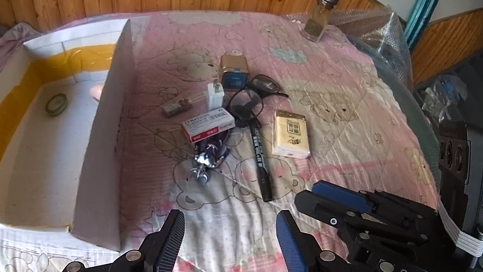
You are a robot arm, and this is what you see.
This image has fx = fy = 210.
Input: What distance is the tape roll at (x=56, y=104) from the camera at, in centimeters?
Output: 27.9 cm, roughly.
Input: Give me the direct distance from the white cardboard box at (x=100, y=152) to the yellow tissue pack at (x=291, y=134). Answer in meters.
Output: Somewhere around 0.257 m.
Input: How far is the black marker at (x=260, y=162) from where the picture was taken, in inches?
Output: Depth: 11.6 in.
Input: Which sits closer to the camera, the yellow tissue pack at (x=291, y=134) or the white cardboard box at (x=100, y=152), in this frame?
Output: The white cardboard box.
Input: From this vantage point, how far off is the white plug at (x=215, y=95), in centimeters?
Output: Looks like 30.2 cm.
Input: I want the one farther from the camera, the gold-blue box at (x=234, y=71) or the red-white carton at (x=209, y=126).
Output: Looks like the gold-blue box.
